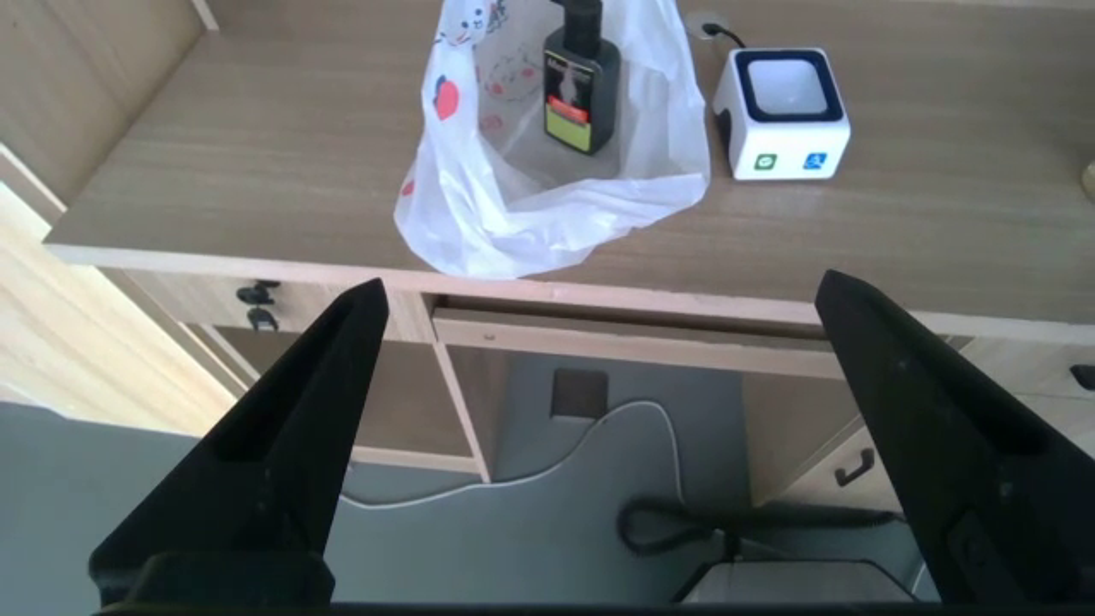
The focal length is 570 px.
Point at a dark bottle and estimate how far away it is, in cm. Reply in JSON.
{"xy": [579, 53], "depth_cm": 47.4}
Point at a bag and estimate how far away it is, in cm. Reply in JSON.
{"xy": [510, 204], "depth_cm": 38.1}
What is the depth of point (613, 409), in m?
1.180
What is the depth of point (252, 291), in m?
0.519
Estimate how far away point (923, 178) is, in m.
0.537
